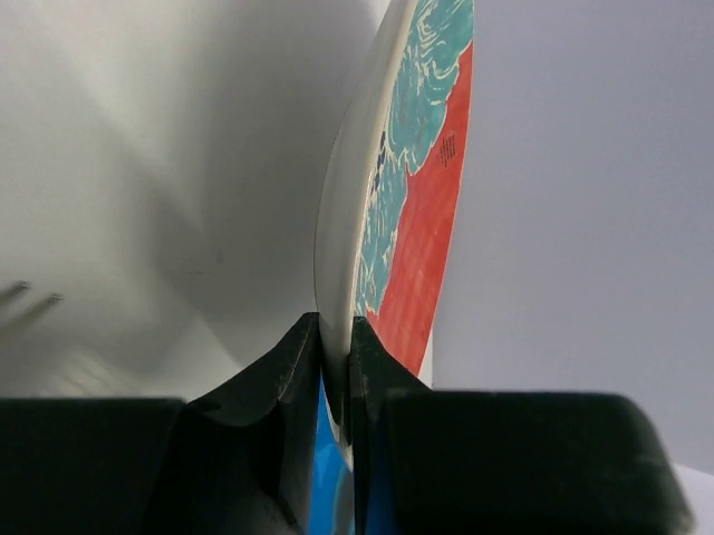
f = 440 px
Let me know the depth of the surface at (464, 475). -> around 3.0 cm
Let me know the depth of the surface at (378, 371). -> around 9.3 cm
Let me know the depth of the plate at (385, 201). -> around 18.7 cm
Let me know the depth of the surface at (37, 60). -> around 8.6 cm
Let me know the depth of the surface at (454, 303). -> around 74.6 cm
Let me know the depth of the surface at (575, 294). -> around 61.6 cm
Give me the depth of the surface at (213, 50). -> around 13.1 cm
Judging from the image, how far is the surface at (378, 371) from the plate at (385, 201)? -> around 10.8 cm
